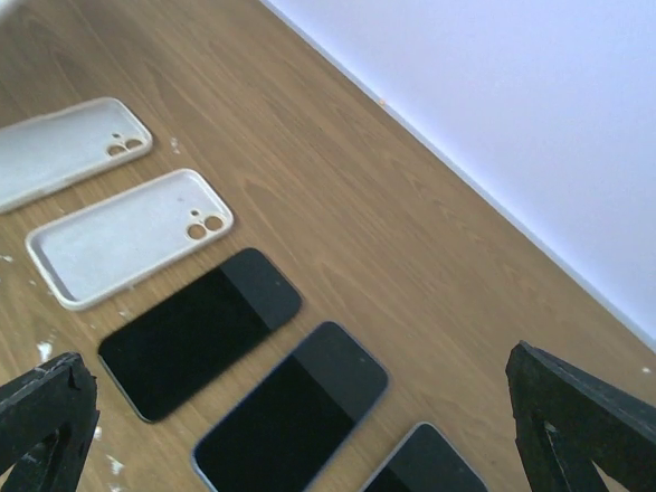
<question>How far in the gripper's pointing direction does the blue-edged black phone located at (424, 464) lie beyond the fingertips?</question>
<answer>~13.2 centimetres</answer>
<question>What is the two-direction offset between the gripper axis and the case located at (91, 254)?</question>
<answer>left by 16.3 centimetres; down by 9.8 centimetres</answer>
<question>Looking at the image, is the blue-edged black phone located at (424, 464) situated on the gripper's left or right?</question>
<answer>right</answer>
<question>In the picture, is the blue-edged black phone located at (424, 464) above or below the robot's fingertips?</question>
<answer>below</answer>
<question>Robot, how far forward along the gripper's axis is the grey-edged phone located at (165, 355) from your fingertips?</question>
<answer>~16.4 centimetres</answer>
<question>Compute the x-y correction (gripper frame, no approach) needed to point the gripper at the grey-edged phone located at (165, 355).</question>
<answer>left by 9.5 centimetres; down by 14.6 centimetres</answer>
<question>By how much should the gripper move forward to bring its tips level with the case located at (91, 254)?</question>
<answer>~22.2 centimetres</answer>
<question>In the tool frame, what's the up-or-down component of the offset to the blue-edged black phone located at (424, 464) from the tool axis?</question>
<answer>down by 22.0 centimetres</answer>
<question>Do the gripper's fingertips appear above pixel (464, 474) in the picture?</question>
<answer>yes</answer>
